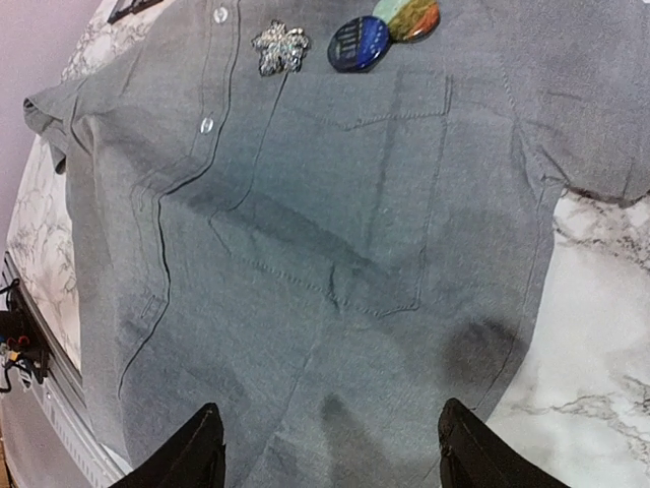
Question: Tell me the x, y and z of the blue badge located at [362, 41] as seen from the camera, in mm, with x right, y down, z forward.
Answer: (22, -123, 188)

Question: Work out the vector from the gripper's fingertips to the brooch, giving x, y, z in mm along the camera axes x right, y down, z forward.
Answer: (-33, -186, 118)

